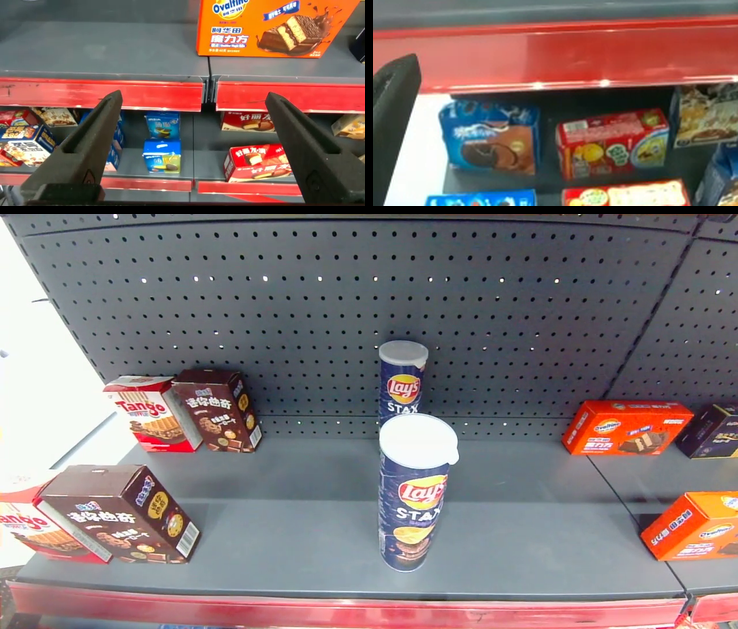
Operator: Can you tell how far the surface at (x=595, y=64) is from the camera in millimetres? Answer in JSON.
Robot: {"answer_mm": 246}
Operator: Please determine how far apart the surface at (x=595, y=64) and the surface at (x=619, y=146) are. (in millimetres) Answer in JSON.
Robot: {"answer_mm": 336}
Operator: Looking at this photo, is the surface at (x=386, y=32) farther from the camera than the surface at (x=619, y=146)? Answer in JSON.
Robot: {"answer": false}
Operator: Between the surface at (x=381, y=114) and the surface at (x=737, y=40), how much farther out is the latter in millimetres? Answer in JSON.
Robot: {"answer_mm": 141}
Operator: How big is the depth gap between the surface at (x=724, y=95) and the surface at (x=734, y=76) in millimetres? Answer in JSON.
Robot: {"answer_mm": 304}
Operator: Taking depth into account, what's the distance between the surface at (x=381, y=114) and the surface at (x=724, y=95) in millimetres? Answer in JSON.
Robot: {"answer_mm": 522}
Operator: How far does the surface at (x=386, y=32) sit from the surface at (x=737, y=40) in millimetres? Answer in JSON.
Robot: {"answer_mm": 198}
